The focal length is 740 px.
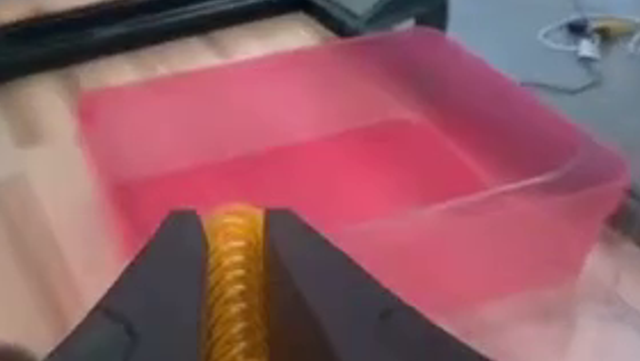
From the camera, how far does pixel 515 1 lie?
275.4cm

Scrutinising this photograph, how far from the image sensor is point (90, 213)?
44.6 centimetres

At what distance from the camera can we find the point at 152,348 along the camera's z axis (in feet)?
0.215

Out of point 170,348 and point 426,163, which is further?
point 426,163

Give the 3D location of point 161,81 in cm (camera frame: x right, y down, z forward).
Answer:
(-9.9, -6.2, 45.1)

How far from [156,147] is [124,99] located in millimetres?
42

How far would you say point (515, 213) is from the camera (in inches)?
14.71

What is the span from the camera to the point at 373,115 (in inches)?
21.49

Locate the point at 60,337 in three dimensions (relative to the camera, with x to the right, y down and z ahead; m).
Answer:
(-0.132, 0.081, 0.368)

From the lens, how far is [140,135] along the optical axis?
18.17 inches

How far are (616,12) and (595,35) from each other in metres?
0.196

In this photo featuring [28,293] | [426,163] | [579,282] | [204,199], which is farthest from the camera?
[426,163]

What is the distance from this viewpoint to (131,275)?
3.17 inches

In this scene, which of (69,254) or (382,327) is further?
(69,254)

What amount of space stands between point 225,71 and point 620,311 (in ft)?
0.825

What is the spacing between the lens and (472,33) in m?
2.558

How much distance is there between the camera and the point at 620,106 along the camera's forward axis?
2.236 m

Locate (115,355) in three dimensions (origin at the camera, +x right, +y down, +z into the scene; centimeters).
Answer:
(-1.8, 1.5, 6.3)

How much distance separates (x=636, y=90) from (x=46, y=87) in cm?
207.5

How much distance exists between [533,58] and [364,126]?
2024 mm

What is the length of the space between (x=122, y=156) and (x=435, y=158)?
204mm

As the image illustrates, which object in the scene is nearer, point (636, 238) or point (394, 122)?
point (636, 238)

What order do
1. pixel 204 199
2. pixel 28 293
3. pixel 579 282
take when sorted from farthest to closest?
pixel 204 199 > pixel 579 282 > pixel 28 293
